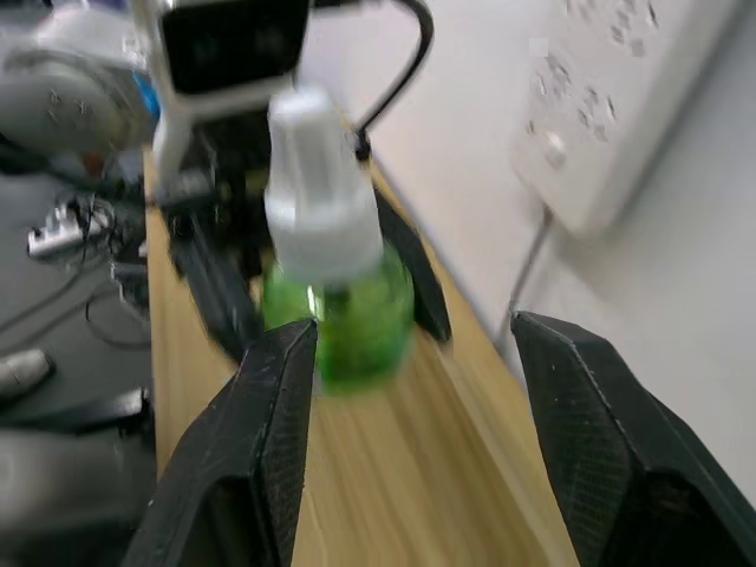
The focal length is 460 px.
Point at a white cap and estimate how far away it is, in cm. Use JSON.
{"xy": [321, 209], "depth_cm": 10.6}
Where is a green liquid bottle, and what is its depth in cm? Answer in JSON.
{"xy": [337, 274], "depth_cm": 11.7}
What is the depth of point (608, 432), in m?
0.064
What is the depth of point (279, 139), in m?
0.101
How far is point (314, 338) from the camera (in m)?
0.095
